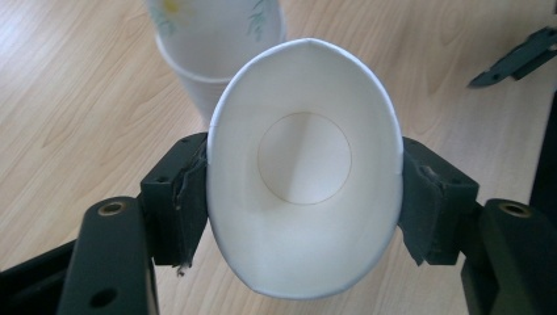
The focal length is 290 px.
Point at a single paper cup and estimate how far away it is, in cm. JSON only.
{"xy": [304, 197], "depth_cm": 11.2}
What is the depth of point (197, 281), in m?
0.22
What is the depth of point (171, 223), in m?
0.07
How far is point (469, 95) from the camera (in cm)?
25.6
